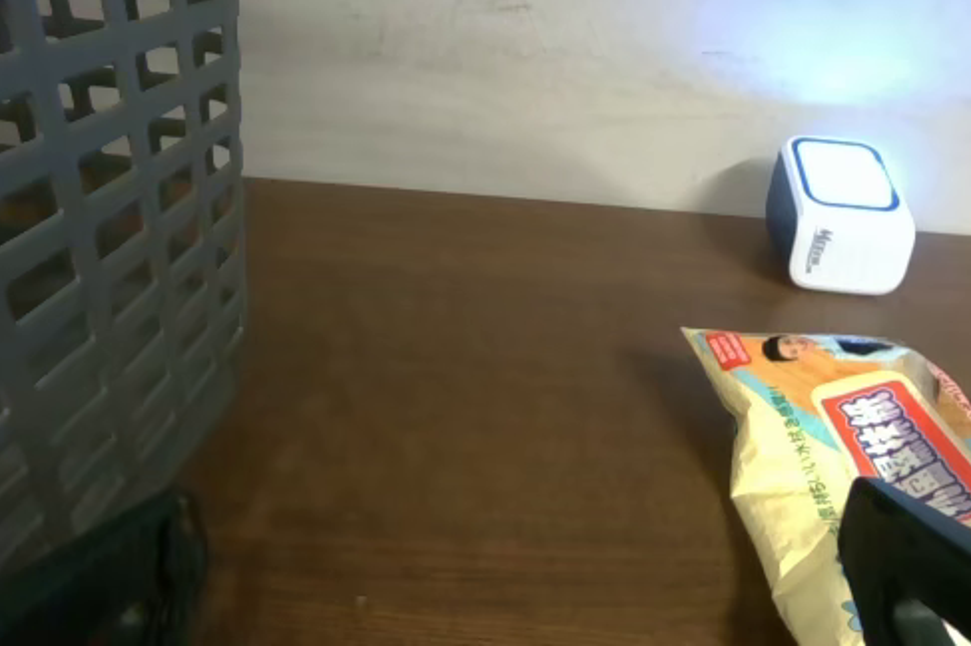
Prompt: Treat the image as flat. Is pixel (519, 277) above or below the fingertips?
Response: above

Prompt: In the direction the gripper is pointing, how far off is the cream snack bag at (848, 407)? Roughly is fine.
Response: approximately 18 cm

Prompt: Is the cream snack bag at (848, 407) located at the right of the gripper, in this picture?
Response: yes

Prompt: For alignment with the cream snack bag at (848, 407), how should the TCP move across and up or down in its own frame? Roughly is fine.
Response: right by 16 cm, then down by 12 cm

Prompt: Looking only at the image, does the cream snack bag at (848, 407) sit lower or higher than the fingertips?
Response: higher

